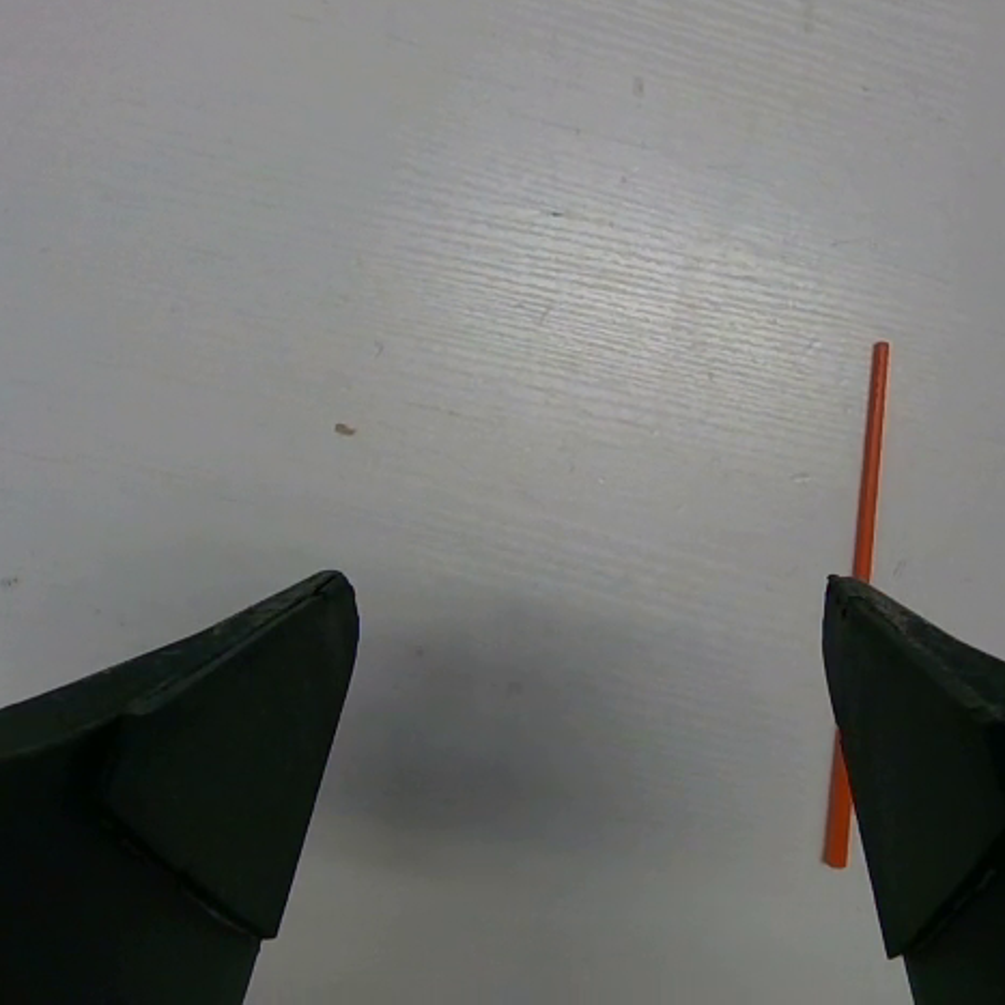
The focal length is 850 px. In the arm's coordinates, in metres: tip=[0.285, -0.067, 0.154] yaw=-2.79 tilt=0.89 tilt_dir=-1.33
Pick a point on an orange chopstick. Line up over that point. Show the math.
Orange chopstick: at (870, 478)
Spot straight below the gripper: (549, 542)
Offset right in the picture ≈ 0.112 m
Offset up in the picture ≈ 0.022 m
Picture right, in the arm's axes = (cos(yaw), sin(yaw)) = (cos(-2.79), sin(-2.79)) = (-0.939, -0.344)
Picture up, in the arm's axes = (-sin(yaw), cos(yaw)) = (0.344, -0.939)
Move = offset right × picture right + offset up × picture up = 0.112 × (-0.939, -0.344) + 0.022 × (0.344, -0.939) = (-0.098, -0.059) m
Goal = tip + move = (0.285, -0.067) + (-0.098, -0.059) = (0.187, -0.126) m
Distance to move = √((-0.098)² + (-0.059)²) = 0.114 m
Lined up before the move (within 0.02 m)? 0.114 ≥ 0.02, so no
